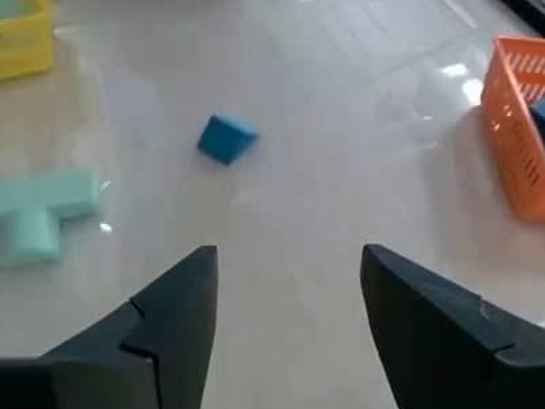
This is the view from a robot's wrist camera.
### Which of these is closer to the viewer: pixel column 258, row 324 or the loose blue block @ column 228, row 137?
Pixel column 258, row 324.

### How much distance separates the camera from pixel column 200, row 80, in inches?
14.6in.

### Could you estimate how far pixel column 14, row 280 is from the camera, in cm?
25.7cm.

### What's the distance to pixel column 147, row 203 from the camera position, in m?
0.296m.

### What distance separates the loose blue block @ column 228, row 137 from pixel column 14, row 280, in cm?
16.5cm.

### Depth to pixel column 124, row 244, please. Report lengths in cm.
27.7cm.

